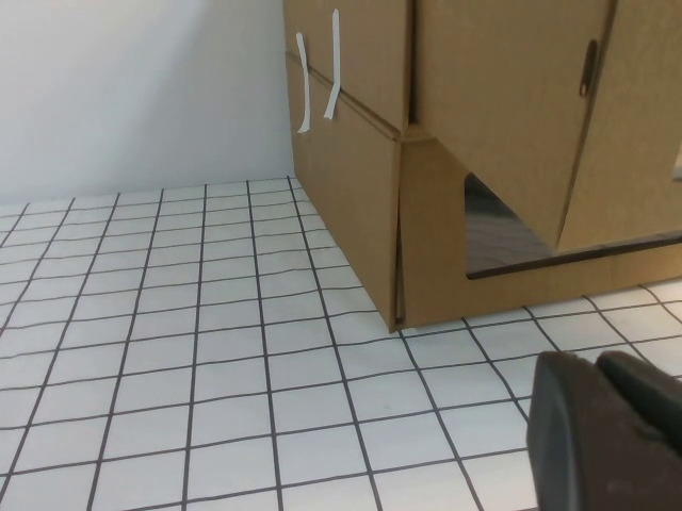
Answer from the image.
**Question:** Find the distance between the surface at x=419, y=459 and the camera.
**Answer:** 352 millimeters

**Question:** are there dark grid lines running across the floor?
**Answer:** yes, there are

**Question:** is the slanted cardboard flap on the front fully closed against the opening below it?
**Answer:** no, it's partly open, leaving a dark gap underneath.

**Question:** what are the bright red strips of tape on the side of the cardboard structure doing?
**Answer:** the strips aren't red, they're white, and they run across a seam in the cardboard.

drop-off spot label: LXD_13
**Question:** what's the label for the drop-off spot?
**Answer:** the drop-off spot is labelled LXD_13.

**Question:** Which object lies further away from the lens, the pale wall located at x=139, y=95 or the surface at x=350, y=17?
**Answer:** the pale wall located at x=139, y=95

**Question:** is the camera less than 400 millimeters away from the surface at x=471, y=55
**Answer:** yes

